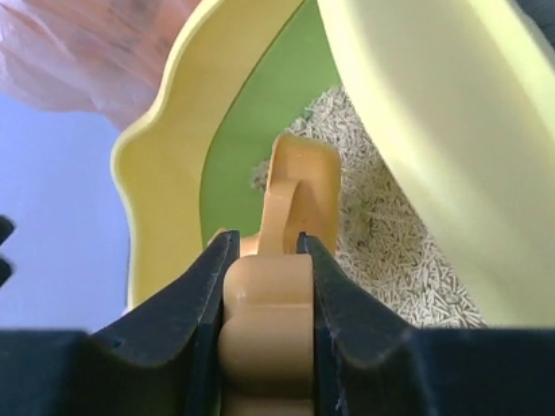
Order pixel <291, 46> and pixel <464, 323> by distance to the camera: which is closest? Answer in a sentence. Pixel <464, 323> is the nearer one.
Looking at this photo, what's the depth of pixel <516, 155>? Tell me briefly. Around 165 mm.
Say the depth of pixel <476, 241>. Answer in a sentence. Pixel <476, 241> sits about 146 mm away.
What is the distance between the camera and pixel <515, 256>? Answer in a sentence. Pixel <515, 256> sits about 143 mm away.
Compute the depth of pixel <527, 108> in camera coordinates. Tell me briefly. 181 mm, roughly.
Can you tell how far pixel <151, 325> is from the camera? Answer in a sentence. It's roughly 84 mm from the lens.
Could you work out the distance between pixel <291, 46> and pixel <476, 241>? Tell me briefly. Around 235 mm, point to point.
